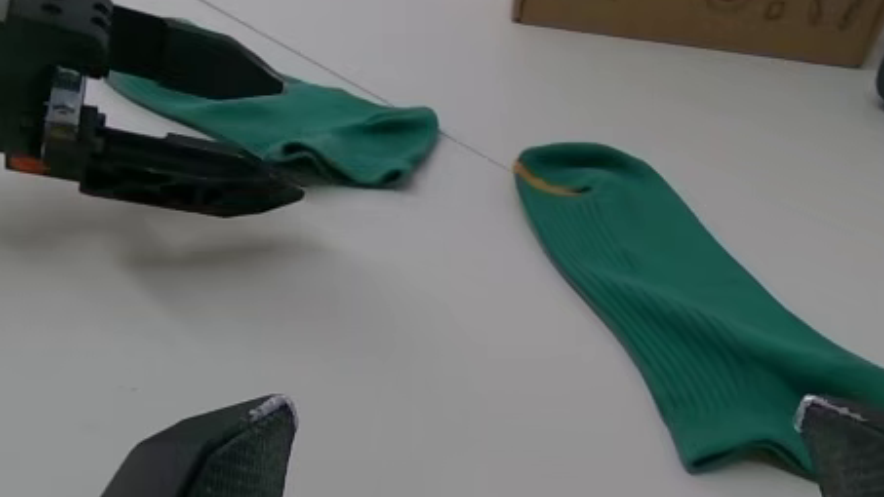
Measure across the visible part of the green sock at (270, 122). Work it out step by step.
True size ≈ 17.0 cm
Edges: (113, 89), (428, 155)
Size in the image = √((428 − 113)² + (155 − 89)²) = 322 px
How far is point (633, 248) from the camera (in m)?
0.33
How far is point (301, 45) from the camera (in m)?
0.48
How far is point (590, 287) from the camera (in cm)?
29.5
